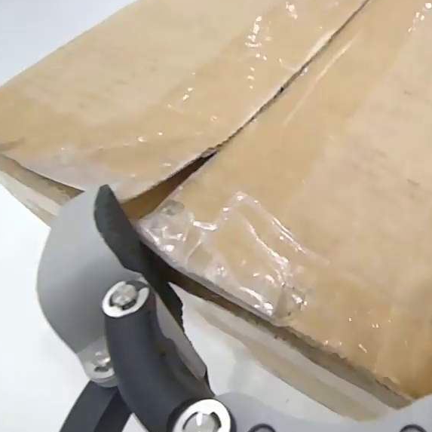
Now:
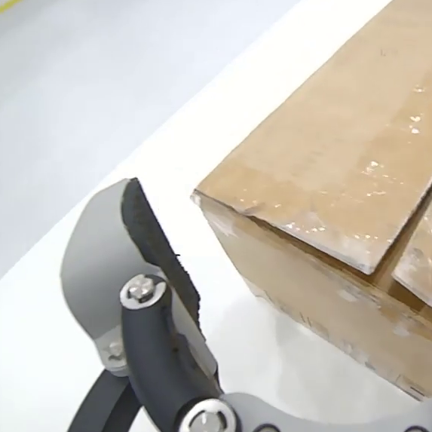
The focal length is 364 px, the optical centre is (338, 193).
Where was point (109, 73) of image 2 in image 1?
[19, 41]
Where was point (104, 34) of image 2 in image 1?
out of view
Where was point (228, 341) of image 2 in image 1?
hidden
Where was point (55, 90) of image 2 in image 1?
out of view
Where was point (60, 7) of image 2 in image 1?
out of view
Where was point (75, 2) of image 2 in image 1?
out of view
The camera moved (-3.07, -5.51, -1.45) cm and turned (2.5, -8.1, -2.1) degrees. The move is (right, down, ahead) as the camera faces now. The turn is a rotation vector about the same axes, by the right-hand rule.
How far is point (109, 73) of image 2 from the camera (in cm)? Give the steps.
Same point in image 1: (19, 41)
Lens distortion: too large to triangulate
Estimated depth ≈ 161.9 cm
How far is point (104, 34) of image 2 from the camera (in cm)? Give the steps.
Same point in image 1: out of view, so can't triangulate
Estimated depth ≈ 181.6 cm
